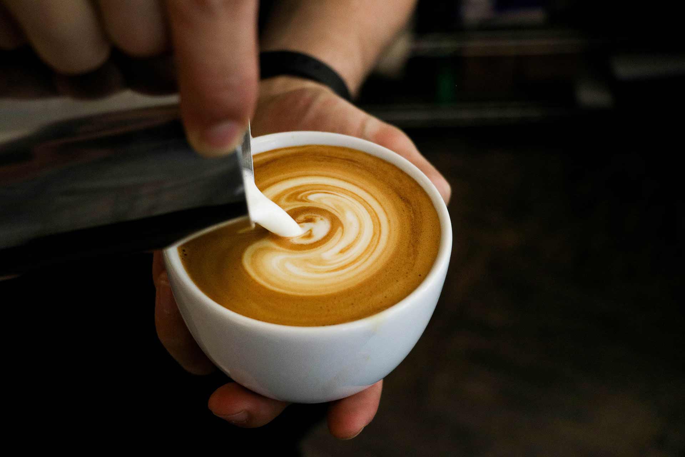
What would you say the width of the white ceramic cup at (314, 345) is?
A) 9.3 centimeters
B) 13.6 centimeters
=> A) 9.3 centimeters
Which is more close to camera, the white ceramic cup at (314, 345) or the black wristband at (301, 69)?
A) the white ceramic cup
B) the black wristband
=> A) the white ceramic cup
